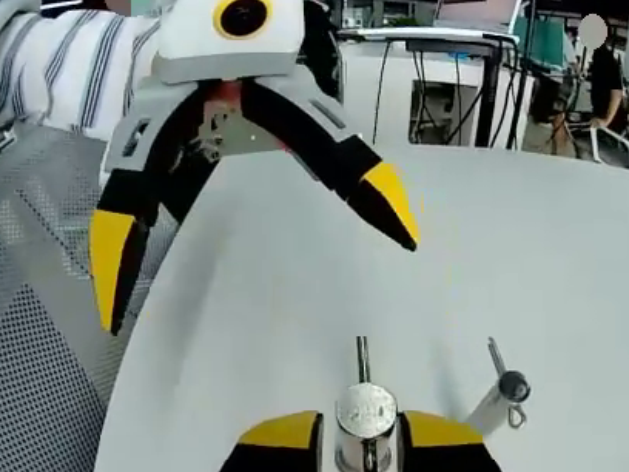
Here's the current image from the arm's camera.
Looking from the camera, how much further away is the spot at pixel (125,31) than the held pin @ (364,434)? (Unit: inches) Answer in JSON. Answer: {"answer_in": 3.4}
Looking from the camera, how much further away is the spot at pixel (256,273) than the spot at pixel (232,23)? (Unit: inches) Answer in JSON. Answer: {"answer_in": 4.3}
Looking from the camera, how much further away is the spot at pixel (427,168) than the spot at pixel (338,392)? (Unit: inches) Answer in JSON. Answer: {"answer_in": 8.3}
